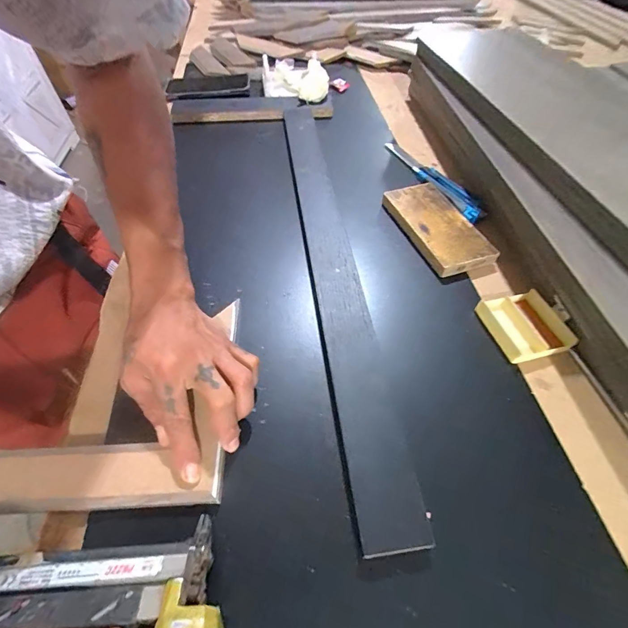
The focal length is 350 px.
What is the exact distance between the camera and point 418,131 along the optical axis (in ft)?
1.99

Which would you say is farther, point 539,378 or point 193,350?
point 539,378

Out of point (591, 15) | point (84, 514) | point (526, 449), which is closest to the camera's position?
point (84, 514)

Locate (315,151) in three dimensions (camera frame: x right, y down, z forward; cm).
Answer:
(0.3, -25.1, 53.8)

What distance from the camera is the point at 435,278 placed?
16.14 inches

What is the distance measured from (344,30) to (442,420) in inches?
34.14

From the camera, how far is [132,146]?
1.025 feet

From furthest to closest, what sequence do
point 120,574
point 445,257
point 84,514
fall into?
point 445,257
point 84,514
point 120,574

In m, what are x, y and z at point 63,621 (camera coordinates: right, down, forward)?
(-0.144, 0.178, 0.202)

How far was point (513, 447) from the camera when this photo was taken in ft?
0.97

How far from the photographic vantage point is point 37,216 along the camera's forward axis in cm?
36.2

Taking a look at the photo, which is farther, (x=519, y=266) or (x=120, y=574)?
(x=519, y=266)

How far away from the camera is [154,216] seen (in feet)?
1.05

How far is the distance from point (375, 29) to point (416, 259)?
2.304ft

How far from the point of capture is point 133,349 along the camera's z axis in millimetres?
281

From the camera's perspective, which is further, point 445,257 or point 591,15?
point 591,15

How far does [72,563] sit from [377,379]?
0.826 ft

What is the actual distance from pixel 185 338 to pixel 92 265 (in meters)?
0.29

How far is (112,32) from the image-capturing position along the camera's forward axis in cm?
27.0

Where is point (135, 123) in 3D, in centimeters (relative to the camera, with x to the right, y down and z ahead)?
(-16.0, -17.1, 31.3)

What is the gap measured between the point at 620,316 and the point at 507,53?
53.4cm

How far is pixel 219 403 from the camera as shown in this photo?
260 millimetres

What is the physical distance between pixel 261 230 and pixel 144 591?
0.39 meters
